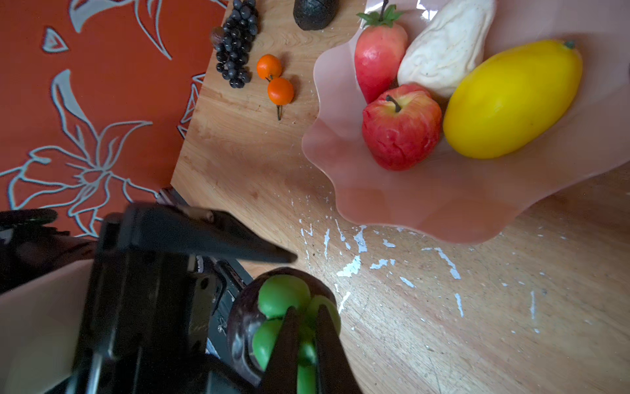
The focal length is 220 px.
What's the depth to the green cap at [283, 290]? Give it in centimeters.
10.4 centimetres
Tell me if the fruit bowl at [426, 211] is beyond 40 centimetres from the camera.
no
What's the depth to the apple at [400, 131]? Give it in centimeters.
18.9 centimetres
